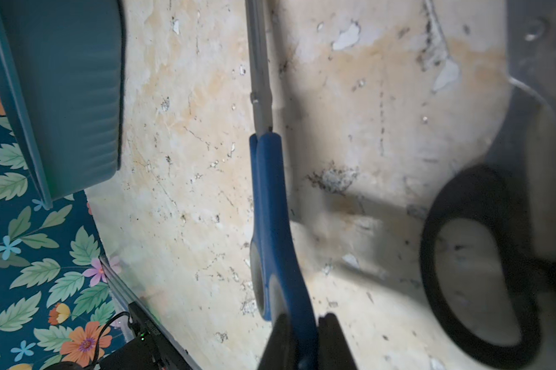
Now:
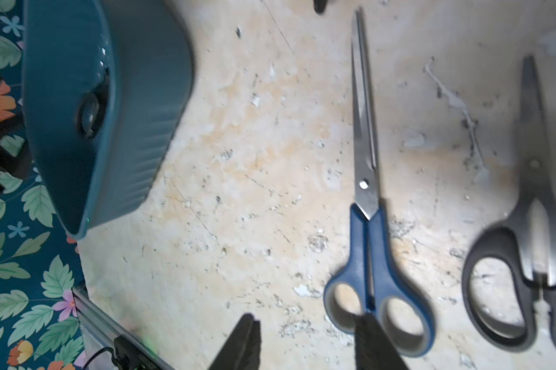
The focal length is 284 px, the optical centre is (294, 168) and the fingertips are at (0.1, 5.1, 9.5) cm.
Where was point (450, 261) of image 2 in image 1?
[408, 224]
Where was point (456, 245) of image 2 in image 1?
[415, 200]
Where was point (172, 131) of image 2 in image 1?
[119, 86]
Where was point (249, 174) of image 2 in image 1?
[187, 125]
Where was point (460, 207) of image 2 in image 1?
[417, 138]
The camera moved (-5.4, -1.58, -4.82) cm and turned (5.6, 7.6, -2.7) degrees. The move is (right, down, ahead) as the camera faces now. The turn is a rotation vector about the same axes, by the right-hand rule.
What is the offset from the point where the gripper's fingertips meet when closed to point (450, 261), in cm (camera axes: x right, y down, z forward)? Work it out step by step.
In image 1: (408, 224)
Lens distortion: small
Corrected for the turn = (408, 224) rotated by (-5.6, -7.6, 2.7) degrees = (365, 255)
Shift in x = 365 - 450 = -85 px
Pixels from centre = 365 - 294 = 71 px
Depth = (focal length * move right - pixels from centre * move ahead) / shift = (284 * (-5.4) - 71 * (-4.82)) / (-85) = (-1533.6 - (-342.22)) / (-85) = -1191.38 / (-85) = 14.0 cm
Right of the camera: about 7.7 cm
Down from the camera: about 4.3 cm
Offset = (right, down, depth) - fingertips = (7.7, 4.3, 14.0) - (0.1, 5.1, 9.5) = (7.6, -0.8, 4.5) cm
Would closing now pinch that exact spot? no
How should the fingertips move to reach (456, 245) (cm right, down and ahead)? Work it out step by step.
In image 1: (415, 200)
Lens distortion: small
Corrected for the turn = (415, 200) rotated by (-5.6, -7.6, 2.7) degrees = (372, 231)
Shift in x = 372 - 456 = -84 px
Pixels from centre = 372 - 294 = 78 px
Depth = (focal length * move right - pixels from centre * move ahead) / shift = (284 * (-5.4) - 78 * (-4.82)) / (-84) = (-1533.6 - (-375.96)) / (-84) = -1157.64 / (-84) = 13.8 cm
Right of the camera: about 7.9 cm
Down from the camera: about 3.5 cm
Offset = (right, down, depth) - fingertips = (7.9, 3.5, 13.8) - (0.1, 5.1, 9.5) = (7.8, -1.6, 4.3) cm
Would closing now pinch that exact spot? no
